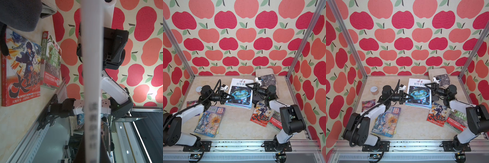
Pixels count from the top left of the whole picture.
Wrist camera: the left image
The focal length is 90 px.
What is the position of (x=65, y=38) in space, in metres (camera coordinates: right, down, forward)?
(-0.109, -0.286, 0.667)

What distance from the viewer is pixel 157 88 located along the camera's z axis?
707mm

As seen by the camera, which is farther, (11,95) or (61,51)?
(61,51)

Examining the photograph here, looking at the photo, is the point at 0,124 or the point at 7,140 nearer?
the point at 0,124

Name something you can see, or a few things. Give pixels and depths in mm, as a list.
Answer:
- grey cloth [16,13]: 210 mm

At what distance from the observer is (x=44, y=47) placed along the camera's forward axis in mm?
448

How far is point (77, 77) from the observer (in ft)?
2.56

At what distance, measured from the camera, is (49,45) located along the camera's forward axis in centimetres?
46.9

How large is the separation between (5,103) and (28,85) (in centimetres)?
9.0

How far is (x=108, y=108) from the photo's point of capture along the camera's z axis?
428 millimetres

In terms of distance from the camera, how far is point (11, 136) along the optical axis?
1.022 feet

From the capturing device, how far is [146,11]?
518 mm

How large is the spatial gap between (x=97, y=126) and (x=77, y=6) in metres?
0.70

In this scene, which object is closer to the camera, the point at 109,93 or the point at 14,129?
the point at 14,129

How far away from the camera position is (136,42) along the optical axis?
1.955ft

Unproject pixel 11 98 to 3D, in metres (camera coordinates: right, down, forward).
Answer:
(-0.200, 0.047, 0.291)

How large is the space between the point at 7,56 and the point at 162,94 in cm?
103.1

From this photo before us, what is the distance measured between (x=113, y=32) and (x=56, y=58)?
0.43 m
